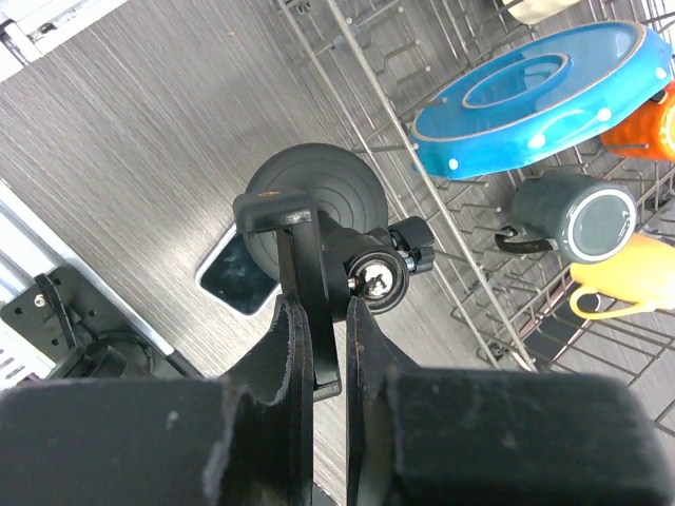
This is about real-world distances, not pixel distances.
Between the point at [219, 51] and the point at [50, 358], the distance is 12.7 in.
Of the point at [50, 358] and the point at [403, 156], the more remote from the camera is the point at [403, 156].
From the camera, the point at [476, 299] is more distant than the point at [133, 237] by 5.8 in.
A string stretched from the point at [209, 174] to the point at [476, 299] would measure 14.0 in.
